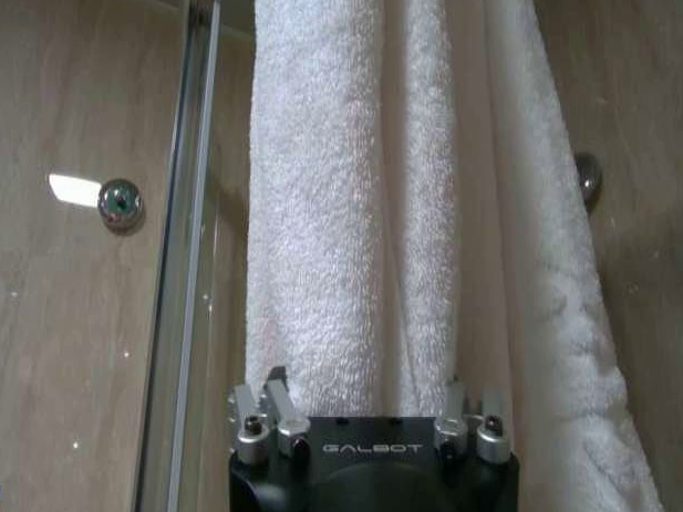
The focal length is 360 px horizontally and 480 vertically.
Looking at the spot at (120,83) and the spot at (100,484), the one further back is the spot at (120,83).
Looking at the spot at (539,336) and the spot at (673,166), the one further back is the spot at (673,166).
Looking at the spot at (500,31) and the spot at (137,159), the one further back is the spot at (137,159).
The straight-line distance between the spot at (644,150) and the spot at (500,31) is 65.1 cm.
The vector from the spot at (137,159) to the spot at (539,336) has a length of 91.1 cm.
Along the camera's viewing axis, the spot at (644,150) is 69.8 cm out.
